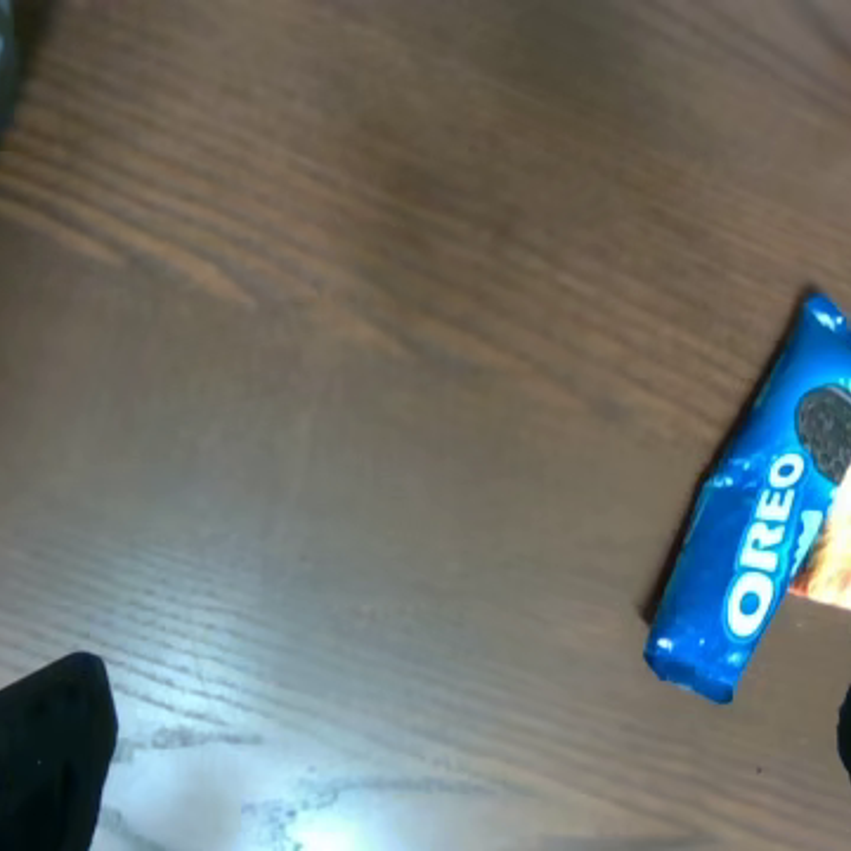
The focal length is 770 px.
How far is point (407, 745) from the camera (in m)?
0.35
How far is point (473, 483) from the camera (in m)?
0.36
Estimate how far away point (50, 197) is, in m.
0.33
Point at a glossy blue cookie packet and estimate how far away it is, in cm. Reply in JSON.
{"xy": [769, 485], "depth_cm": 35.0}
